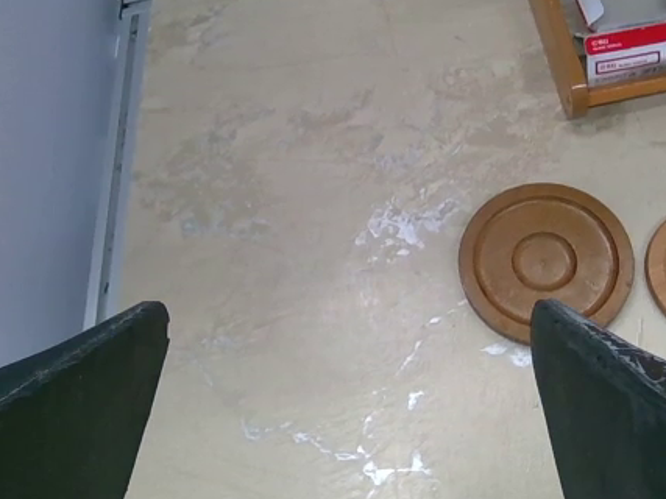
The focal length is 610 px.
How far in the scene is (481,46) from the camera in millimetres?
466

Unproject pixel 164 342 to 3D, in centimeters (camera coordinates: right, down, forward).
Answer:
(-4.1, 2.2, 15.2)

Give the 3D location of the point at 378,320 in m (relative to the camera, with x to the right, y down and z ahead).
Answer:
(0.031, 0.047, 0.408)

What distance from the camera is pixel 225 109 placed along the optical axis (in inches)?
20.10

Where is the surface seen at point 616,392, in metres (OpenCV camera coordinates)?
(0.045, 0.023, 0.094)

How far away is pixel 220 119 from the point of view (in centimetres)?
50.8

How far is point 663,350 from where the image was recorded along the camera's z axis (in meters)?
0.352

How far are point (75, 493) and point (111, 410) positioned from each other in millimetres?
17

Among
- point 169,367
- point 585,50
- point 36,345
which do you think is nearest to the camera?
point 585,50

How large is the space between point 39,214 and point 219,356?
19.1 centimetres

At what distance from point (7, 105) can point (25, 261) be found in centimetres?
12.0

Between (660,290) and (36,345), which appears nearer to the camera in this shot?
(660,290)

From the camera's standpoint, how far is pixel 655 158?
394 mm

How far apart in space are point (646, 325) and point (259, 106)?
0.333 meters

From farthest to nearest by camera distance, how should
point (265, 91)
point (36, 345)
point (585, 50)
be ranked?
point (265, 91) > point (36, 345) > point (585, 50)

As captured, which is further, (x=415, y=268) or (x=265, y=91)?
(x=265, y=91)

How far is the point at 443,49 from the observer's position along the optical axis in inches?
18.66

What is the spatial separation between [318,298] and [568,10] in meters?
0.287

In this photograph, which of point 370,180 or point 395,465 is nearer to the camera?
point 395,465

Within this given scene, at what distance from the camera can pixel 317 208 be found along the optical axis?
45.2 cm

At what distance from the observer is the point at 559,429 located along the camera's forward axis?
0.124 metres

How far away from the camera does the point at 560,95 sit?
42.3cm

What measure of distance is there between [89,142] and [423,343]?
364 millimetres
